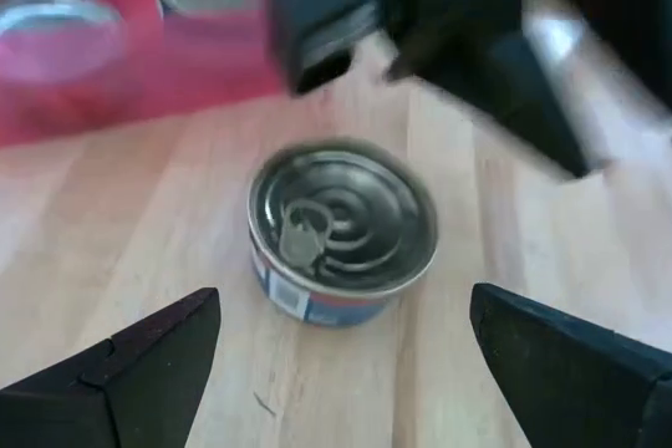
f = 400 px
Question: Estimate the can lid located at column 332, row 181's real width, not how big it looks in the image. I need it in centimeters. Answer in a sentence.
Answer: Side to side, the width of the can lid located at column 332, row 181 is about 7.8 cm.

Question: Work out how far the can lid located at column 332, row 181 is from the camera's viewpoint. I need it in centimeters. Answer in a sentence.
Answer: From the look of it, the can lid located at column 332, row 181 is 17.8 cm from the camera.

